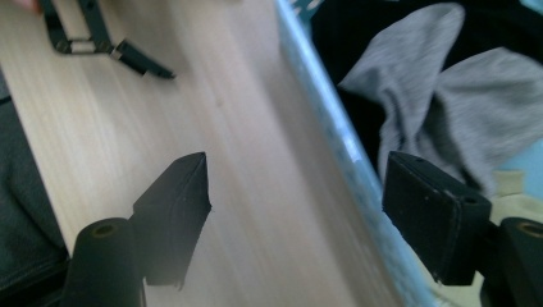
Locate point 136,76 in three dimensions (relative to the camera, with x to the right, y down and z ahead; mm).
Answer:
(-107, -61, 220)

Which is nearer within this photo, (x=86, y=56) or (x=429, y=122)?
(x=429, y=122)

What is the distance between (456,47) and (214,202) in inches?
8.09

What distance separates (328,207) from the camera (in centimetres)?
20.1

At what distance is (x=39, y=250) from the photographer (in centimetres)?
31.7

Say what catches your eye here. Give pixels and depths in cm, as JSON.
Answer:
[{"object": "grey garment", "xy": [448, 82], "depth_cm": 16.5}, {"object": "cream cloth", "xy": [511, 186], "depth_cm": 19.0}]

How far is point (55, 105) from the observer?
22.1 cm

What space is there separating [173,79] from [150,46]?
3.5cm

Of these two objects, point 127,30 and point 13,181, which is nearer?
point 127,30

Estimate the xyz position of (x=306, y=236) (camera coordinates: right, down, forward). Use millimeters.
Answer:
(26, 60, 201)

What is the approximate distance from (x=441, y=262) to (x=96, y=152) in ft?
0.764

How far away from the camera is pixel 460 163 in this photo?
162mm

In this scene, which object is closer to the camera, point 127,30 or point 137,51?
point 137,51

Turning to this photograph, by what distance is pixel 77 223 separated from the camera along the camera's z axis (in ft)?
0.692

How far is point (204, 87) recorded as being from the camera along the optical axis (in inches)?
8.53

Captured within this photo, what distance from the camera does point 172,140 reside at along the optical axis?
0.703ft

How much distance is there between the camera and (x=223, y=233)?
205mm

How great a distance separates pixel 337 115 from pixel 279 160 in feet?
0.291
